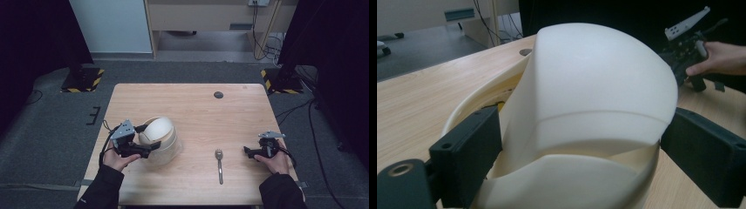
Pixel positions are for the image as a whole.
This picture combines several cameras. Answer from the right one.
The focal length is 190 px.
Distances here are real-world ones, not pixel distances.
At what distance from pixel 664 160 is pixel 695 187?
5.1 centimetres

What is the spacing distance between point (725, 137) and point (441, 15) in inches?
63.10

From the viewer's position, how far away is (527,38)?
0.590m

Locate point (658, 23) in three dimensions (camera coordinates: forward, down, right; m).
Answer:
(1.078, -0.464, 0.556)

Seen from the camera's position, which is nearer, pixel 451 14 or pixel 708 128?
pixel 708 128

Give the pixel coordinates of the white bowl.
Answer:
(595,87)

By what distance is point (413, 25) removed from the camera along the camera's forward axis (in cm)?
118.2

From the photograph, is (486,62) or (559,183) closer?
(559,183)

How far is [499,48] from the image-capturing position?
51.7 cm

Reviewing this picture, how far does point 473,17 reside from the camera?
4.700ft

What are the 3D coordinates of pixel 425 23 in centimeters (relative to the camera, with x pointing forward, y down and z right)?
(122.1, -53.2, -89.0)

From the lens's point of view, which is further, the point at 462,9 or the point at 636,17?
the point at 462,9

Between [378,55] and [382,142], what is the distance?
1728mm

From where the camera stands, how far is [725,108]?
16.27 inches

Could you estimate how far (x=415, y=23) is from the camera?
1186 mm

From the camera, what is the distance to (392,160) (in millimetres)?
245

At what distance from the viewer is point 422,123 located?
29.7cm

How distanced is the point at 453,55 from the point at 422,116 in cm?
153.4
